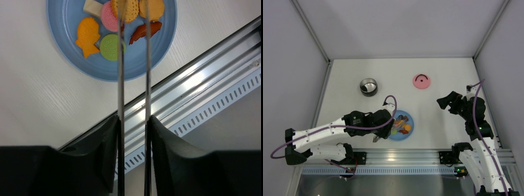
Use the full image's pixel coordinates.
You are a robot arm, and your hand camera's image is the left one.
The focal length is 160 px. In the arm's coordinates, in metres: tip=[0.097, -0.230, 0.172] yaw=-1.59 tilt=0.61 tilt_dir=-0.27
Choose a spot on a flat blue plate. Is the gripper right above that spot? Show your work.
Flat blue plate: at (65, 36)
Spot straight below the gripper: (121, 86)
Offset right in the picture ≈ -0.086 m
Offset up in the picture ≈ 0.085 m
Picture right, in the arm's axes = (cos(yaw), sin(yaw)) = (cos(-1.59), sin(-1.59)) = (-0.019, -1.000)
Picture up, in the arm's axes = (-sin(yaw), cos(yaw)) = (1.000, -0.019)
Move = offset right · picture right + offset up · picture up = -0.086 · (-0.019, -1.000) + 0.085 · (1.000, -0.019) = (0.087, 0.084) m
New position = tip + move = (0.097, -0.230) + (0.087, 0.084) = (0.184, -0.146) m
Length of the move = √(0.087² + 0.084²) = 0.121 m
Lined up (within 0.02 m)? 0.121 ≥ 0.02, so no
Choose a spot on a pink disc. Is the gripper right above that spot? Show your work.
Pink disc: at (109, 17)
Spot straight below the gripper: (121, 86)
Offset right in the picture ≈ -0.015 m
Offset up in the picture ≈ 0.114 m
Picture right, in the arm's axes = (cos(yaw), sin(yaw)) = (cos(-1.59), sin(-1.59)) = (-0.019, -1.000)
Picture up, in the arm's axes = (-sin(yaw), cos(yaw)) = (1.000, -0.019)
Move = offset right · picture right + offset up · picture up = -0.015 · (-0.019, -1.000) + 0.114 · (1.000, -0.019) = (0.114, 0.013) m
New position = tip + move = (0.097, -0.230) + (0.114, 0.013) = (0.211, -0.217) m
Length of the move = √(0.114² + 0.013²) = 0.115 m
Lined up (within 0.02 m)? 0.115 ≥ 0.02, so no
